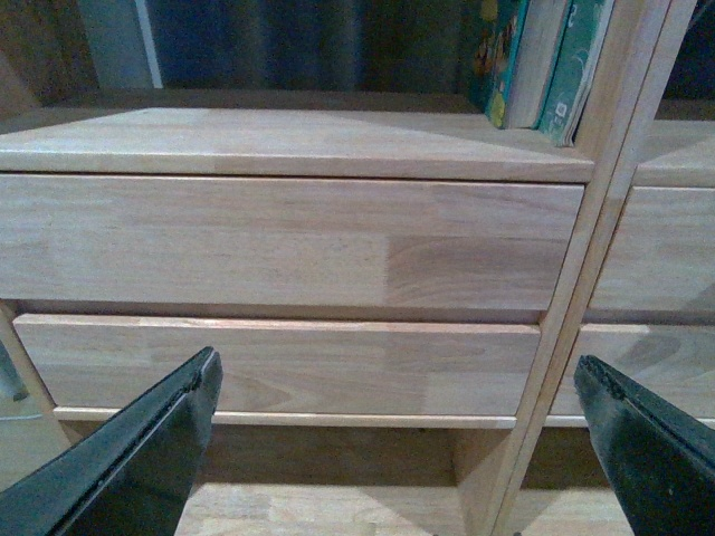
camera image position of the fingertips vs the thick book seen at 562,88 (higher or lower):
lower
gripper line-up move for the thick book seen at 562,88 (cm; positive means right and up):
18, 1
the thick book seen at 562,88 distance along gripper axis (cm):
36
